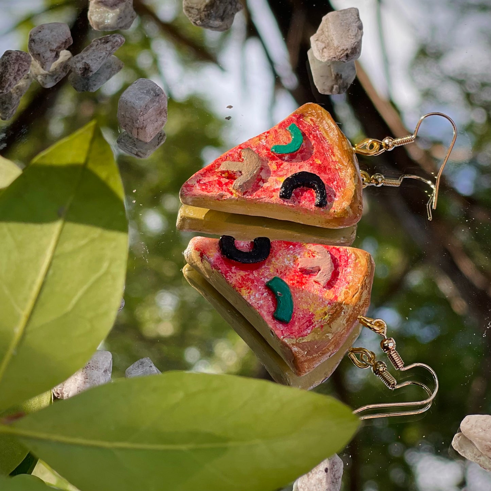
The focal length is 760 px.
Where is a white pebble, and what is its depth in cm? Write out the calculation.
Location: (143, 109)
Endpoints: (142, 141), (144, 78)
Size in the image = √((144 − 142)² + (141 − 78)²) = 63 px
True size ≈ 1.1 cm
Depth = focal length × true size / size in the image = 760 × 1.1 / 63 = 13.3 cm
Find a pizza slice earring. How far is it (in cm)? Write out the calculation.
Location: (293, 183)
Endpoints: (181, 207), (452, 146)
Size in the image = √((452 − 181)² + (207 − 146)²) = 278 px
True size ≈ 4.7 cm
Depth = focal length × true size / size in the image = 760 × 4.7 / 278 = 12.8 cm
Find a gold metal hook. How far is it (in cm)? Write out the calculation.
Location: (391, 144)
Endpoints: (353, 148), (446, 162)
Size in the image = √((446 − 353)² + (162 − 148)²) = 94 px
True size ≈ 1.7 cm
Depth = focal length × true size / size in the image = 760 × 1.7 / 94 = 13.7 cm
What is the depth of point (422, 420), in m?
0.131
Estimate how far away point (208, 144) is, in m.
0.137
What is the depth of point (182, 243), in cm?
13.4
